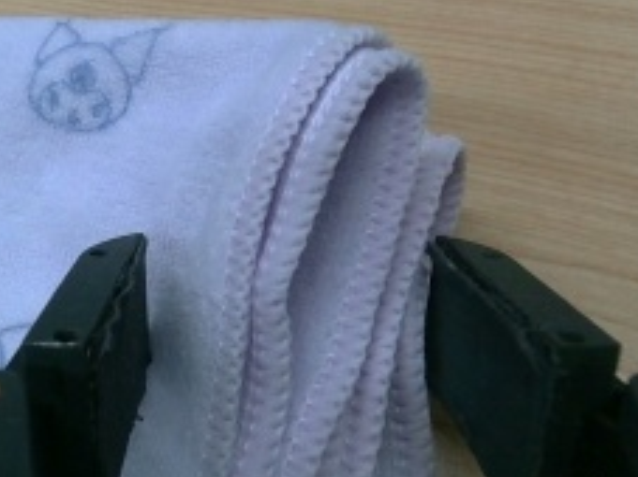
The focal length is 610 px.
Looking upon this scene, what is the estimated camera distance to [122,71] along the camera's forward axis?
0.361 feet

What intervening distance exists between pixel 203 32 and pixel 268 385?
0.210 ft

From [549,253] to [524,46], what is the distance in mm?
58

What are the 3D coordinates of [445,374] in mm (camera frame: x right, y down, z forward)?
(17, 19, 88)

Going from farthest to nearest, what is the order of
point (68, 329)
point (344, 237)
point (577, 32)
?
point (577, 32), point (344, 237), point (68, 329)

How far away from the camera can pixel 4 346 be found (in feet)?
0.310

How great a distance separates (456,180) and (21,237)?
3.07 inches

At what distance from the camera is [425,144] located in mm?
95

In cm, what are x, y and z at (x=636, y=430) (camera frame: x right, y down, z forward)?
(3.1, 1.9, 6.5)

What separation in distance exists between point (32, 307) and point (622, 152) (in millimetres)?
121

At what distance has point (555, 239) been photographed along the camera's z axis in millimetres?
126

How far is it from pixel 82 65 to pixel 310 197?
0.057m

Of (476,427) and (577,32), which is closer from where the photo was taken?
(476,427)

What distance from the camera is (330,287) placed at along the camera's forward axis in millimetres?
91

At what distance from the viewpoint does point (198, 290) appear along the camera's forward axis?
0.079 meters

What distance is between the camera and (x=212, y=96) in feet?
0.335

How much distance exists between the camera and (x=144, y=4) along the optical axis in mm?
184

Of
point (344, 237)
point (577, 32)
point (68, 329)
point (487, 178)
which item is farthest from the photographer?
point (577, 32)

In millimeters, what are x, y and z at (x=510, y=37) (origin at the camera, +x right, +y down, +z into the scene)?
(46, -49, 158)

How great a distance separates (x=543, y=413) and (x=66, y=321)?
2.11 inches

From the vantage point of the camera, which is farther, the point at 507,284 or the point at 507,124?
the point at 507,124

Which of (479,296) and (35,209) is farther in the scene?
(35,209)

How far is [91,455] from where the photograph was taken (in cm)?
6.3
